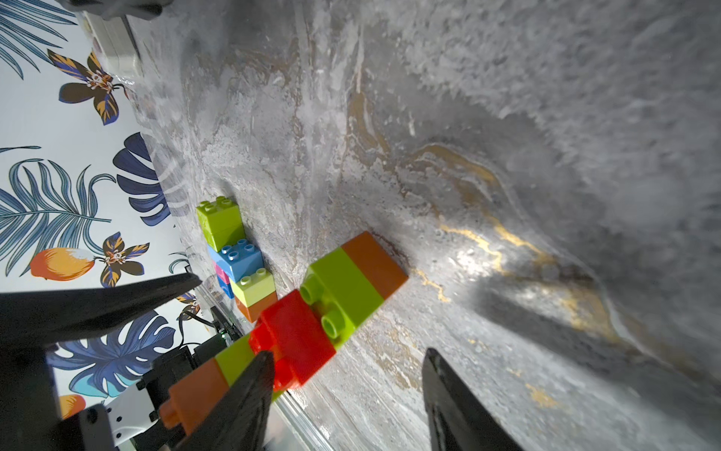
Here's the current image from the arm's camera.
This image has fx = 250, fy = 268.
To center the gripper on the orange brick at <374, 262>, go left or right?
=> Right.
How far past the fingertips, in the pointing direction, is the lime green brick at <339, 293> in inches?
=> 0.7 inches.
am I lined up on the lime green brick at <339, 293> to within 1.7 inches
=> Yes.
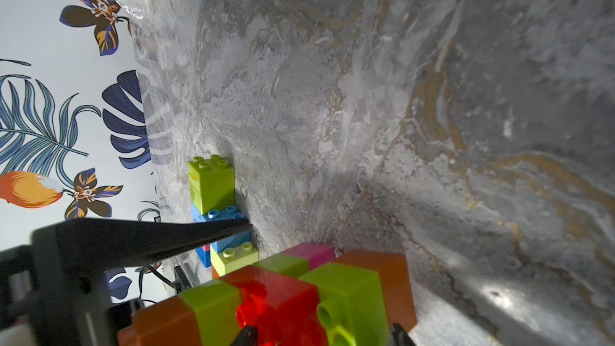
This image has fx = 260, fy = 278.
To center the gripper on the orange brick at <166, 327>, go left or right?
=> Left.
